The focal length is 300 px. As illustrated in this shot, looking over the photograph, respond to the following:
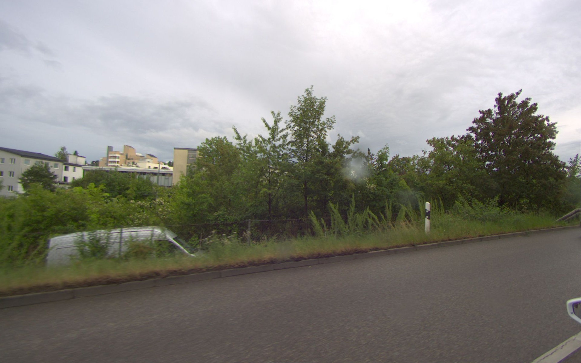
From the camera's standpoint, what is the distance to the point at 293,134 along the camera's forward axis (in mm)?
13758

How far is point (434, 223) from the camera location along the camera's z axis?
8977 mm

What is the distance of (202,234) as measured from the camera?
17.9 meters

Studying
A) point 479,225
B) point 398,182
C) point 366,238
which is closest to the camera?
point 366,238

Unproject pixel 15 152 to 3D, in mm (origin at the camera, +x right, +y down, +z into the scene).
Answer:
(-64601, -6941, 69510)

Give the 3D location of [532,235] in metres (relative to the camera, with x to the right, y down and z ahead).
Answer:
(7.84, 1.62, 9.74)

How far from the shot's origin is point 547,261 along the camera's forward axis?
6202 mm

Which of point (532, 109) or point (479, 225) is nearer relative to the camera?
point (479, 225)

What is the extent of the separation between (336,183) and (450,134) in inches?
287

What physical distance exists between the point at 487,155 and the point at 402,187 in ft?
21.7

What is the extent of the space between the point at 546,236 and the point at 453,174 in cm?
636

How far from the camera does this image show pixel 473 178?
1592 cm

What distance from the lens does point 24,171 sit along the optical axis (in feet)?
191

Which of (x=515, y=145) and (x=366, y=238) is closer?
(x=366, y=238)

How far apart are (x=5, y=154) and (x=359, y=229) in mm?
93469

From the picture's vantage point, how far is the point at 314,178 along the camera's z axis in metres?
13.1

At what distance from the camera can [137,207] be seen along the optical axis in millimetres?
16184

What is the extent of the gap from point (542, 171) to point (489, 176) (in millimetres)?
3026

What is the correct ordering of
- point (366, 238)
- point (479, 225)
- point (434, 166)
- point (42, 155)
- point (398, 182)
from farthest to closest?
point (42, 155) → point (434, 166) → point (398, 182) → point (479, 225) → point (366, 238)

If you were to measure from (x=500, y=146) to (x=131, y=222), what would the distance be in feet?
61.7

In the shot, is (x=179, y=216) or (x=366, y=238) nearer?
(x=366, y=238)

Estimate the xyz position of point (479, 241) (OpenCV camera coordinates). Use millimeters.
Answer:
(5391, 1592, 8591)

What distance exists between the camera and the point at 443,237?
8.40 m
